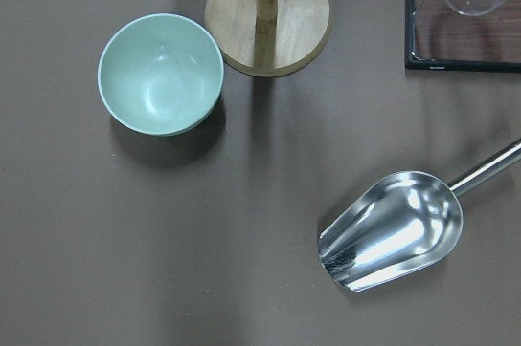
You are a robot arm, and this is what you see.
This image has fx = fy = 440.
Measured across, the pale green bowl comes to 13 centimeters.
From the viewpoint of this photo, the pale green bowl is 51 centimeters away.
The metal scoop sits 46 centimeters from the camera.
